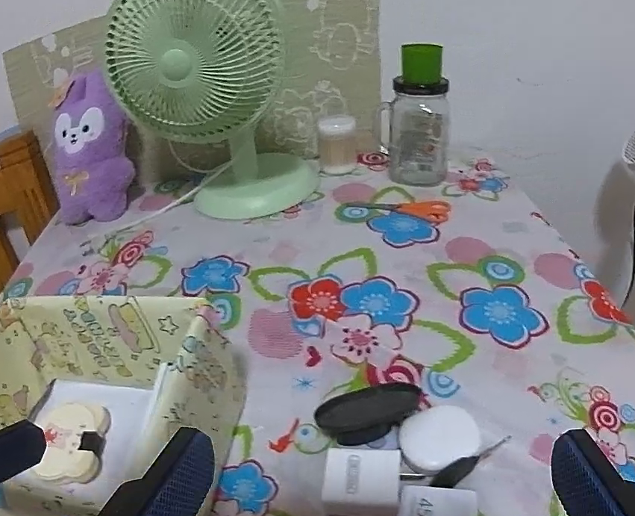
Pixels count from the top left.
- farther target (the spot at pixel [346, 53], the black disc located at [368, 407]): spot at pixel [346, 53]
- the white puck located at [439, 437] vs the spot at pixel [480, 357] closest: white puck located at [439, 437]
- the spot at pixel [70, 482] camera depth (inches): 10.6
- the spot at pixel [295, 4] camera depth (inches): 23.1
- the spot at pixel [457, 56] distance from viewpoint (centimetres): 63.7
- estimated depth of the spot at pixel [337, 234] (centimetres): 51.3
